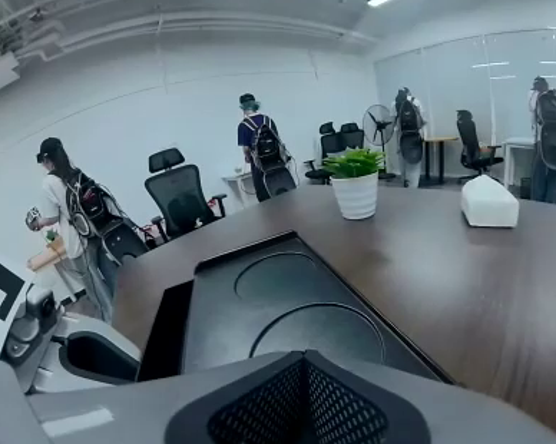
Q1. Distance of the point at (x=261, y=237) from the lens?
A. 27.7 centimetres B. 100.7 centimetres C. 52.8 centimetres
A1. C

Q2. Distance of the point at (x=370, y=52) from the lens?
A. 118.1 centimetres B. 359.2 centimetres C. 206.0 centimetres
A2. B

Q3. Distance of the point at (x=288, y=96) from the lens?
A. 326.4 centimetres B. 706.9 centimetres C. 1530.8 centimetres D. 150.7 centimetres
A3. A

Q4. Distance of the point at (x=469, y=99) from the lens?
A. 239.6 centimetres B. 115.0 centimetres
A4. A

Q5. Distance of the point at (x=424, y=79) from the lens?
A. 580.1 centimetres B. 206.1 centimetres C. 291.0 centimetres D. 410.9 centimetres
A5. C

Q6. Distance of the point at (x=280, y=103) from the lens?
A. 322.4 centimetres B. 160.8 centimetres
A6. A

